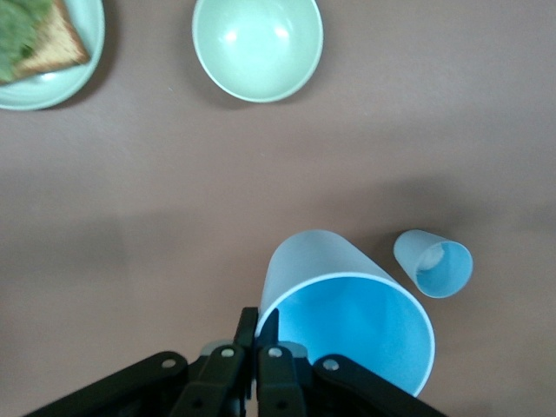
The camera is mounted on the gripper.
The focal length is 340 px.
What depth does the camera see the brighter cup seen at column 347, row 314 at? About 0.210 m.
Please tell me the depth of pixel column 146, row 218 as seen from the camera. 0.440 m.
Compute the norm of the vector from the brighter cup seen at column 347, row 314 to pixel column 137, row 152. About 0.333 m apart.
What's the depth to pixel column 137, row 152? It's 0.418 m away.
What's the range from the camera to pixel column 481, row 149? It's roughly 0.467 m from the lens.
Pixel column 466, row 32 and pixel column 480, row 275: how much farther off is the second one? Pixel column 480, row 275 sits 0.093 m further back.
closer one? pixel column 383, row 32 / pixel column 308, row 263 That would be pixel column 308, row 263.
Taking depth into account, what's the distance between pixel column 308, row 263 and pixel column 146, row 218? Best guess: 0.344 m.
